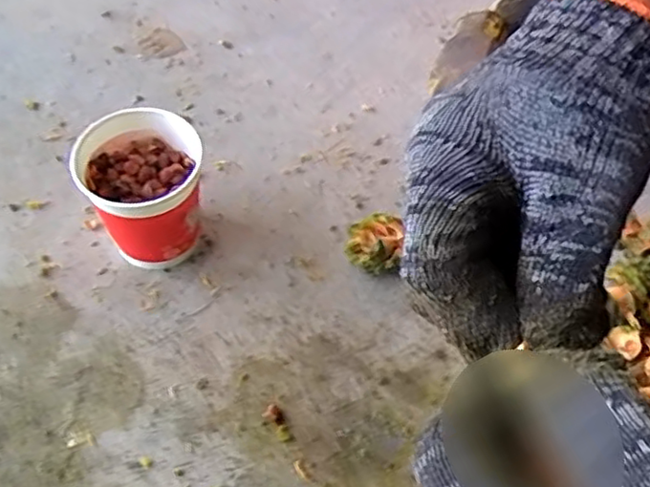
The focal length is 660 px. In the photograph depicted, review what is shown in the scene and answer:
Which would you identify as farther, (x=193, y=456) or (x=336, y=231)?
(x=336, y=231)

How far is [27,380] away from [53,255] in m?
0.085

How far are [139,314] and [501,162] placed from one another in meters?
0.269

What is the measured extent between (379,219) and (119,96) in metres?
0.229

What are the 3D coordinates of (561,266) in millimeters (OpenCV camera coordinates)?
(75, 7, 210)

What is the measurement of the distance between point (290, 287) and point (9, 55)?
29.9cm

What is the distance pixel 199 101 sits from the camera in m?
0.505

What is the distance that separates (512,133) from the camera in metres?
0.216

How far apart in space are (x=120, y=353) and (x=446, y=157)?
0.846 ft

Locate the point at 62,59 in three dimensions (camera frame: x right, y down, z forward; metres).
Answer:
(-0.204, -0.143, 0.518)

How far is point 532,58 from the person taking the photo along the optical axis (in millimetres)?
226

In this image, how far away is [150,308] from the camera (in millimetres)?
413

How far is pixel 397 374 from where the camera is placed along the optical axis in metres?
0.400

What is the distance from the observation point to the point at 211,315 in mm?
415

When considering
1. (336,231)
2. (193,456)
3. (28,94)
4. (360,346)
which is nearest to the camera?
(193,456)

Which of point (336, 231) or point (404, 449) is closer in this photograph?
point (404, 449)

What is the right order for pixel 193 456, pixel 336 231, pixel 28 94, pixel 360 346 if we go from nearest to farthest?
pixel 193 456
pixel 360 346
pixel 336 231
pixel 28 94

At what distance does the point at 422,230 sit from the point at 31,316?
0.943 ft

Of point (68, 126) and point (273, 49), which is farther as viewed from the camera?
point (273, 49)

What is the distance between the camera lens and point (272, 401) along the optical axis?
38.7cm

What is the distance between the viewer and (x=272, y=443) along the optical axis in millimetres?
374

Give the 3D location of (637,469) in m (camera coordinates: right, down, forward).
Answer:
(0.075, 0.054, 0.160)

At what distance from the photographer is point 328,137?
1.633 feet
